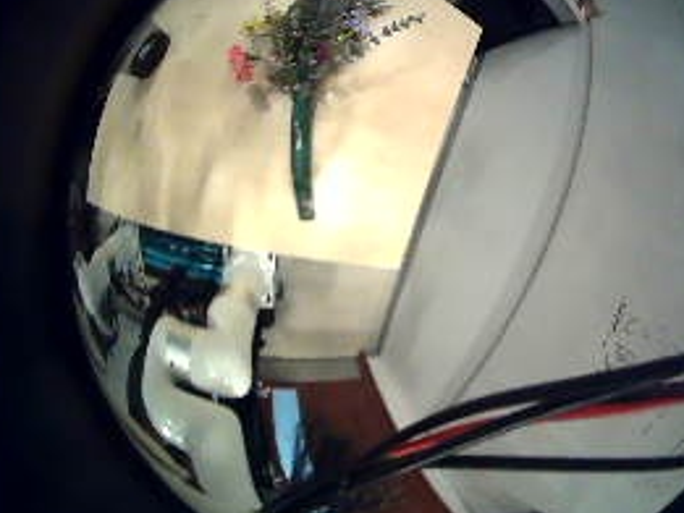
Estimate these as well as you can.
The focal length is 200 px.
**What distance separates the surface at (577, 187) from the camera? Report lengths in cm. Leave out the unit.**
27.9

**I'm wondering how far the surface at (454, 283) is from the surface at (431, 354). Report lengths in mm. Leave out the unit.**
445

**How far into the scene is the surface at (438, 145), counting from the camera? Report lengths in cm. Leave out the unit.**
38.3

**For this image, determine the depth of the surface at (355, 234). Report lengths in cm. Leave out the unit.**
46.5

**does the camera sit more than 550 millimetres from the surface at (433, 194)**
Yep.

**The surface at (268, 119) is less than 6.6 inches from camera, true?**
Nope.

